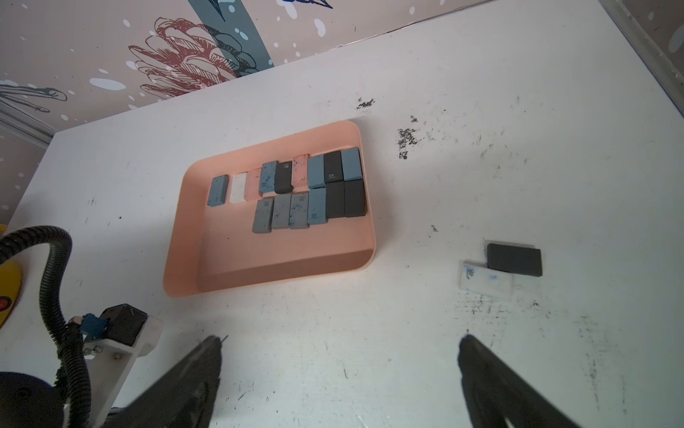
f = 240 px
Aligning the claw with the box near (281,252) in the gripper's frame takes 8 centimeters left and 10 centimeters down.
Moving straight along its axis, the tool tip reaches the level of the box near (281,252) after 20 centimeters.
